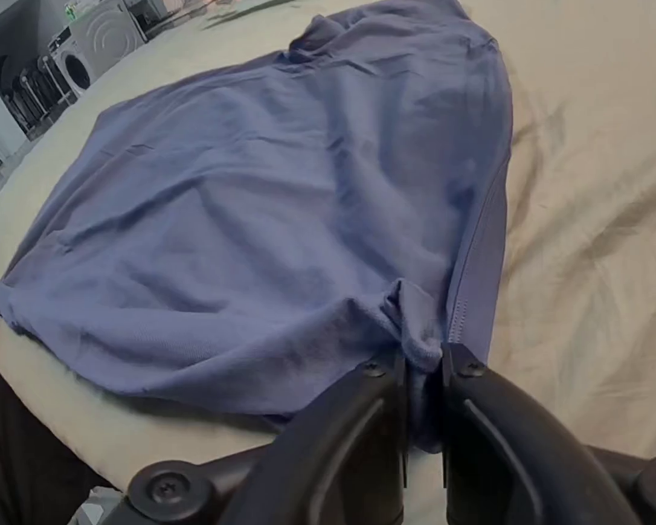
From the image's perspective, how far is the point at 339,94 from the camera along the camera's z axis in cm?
24.8

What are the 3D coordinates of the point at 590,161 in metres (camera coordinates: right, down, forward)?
(0.138, -0.051, 0.139)

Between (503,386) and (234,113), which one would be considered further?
(234,113)

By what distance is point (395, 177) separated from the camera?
0.18 m

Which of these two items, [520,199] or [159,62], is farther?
[159,62]

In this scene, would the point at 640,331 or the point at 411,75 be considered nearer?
the point at 640,331

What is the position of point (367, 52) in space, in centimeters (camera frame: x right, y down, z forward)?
(2.9, -19.9, 28.7)

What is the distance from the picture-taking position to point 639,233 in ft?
0.36

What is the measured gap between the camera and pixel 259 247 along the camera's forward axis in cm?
19.1

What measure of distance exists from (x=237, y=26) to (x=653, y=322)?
73.5cm

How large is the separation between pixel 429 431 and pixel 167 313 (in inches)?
6.20

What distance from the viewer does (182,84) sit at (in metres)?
0.42

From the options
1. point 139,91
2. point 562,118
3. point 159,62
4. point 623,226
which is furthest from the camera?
point 159,62

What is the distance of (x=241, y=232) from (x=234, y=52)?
1.266 ft

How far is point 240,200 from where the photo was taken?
8.33 inches

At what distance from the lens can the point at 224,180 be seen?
224 mm

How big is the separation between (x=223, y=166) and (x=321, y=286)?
0.13 metres

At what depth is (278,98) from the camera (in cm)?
28.7

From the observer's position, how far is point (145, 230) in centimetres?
23.9

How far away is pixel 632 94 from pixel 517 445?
0.796 feet

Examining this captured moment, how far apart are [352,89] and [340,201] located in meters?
0.12

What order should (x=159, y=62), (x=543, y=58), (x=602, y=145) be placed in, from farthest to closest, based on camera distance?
(x=159, y=62), (x=543, y=58), (x=602, y=145)

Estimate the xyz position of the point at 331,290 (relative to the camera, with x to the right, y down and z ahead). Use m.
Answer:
(0.001, 0.013, 0.162)
